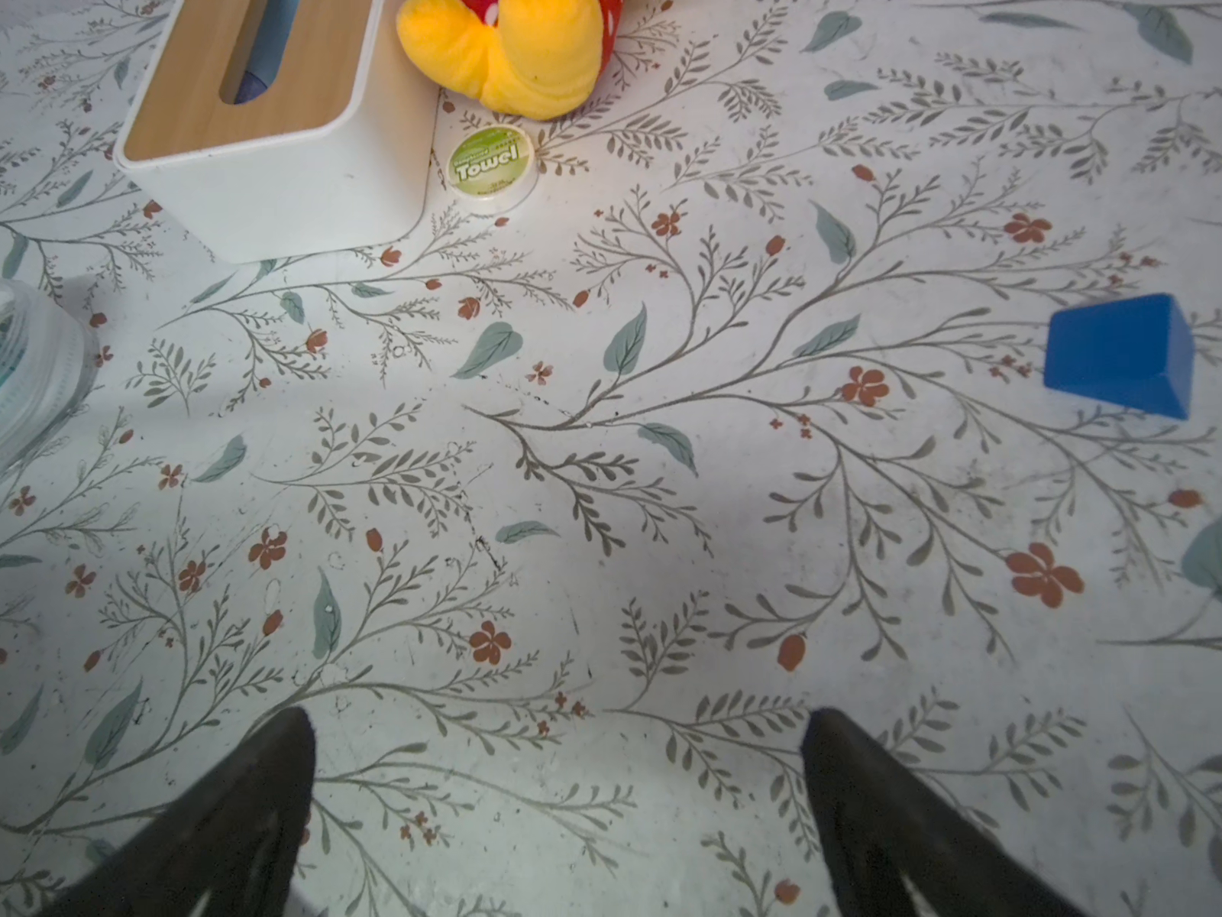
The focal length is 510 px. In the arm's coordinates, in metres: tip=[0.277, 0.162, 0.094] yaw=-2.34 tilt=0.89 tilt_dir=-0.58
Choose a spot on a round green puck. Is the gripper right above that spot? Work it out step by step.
Round green puck: at (492, 165)
Where the gripper would land: (621, 719)
Error right in the picture ≈ -0.053 m
Error up in the picture ≈ 0.230 m
Picture right, in the arm's axes = (cos(yaw), sin(yaw)) = (cos(-2.34), sin(-2.34)) = (-0.696, -0.718)
Picture up, in the arm's axes = (-sin(yaw), cos(yaw)) = (0.718, -0.696)
Move = error right × picture right + error up × picture up = -0.053 × (-0.696, -0.718) + 0.230 × (0.718, -0.696) = (0.202, -0.122) m
Goal = tip + move = (0.277, 0.162) + (0.202, -0.122) = (0.479, 0.040) m
Distance to move = √(0.202² + (-0.122)²) = 0.236 m
Lined up (within 0.02 m)? 0.236 ≥ 0.02, so no
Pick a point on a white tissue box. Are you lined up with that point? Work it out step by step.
White tissue box: at (278, 189)
Where the gripper would land: (621, 719)
Error right in the picture ≈ -0.142 m
Error up in the picture ≈ 0.201 m
Picture right, in the arm's axes = (cos(yaw), sin(yaw)) = (cos(-2.34), sin(-2.34)) = (-0.696, -0.718)
Picture up, in the arm's axes = (-sin(yaw), cos(yaw)) = (0.718, -0.696)
Move = error right × picture right + error up × picture up = -0.142 × (-0.696, -0.718) + 0.201 × (0.718, -0.696) = (0.243, -0.038) m
Goal = tip + move = (0.277, 0.162) + (0.243, -0.038) = (0.520, 0.124) m
Distance to move = √(0.243² + (-0.038)²) = 0.246 m
Lined up (within 0.02 m)? 0.246 ≥ 0.02, so no
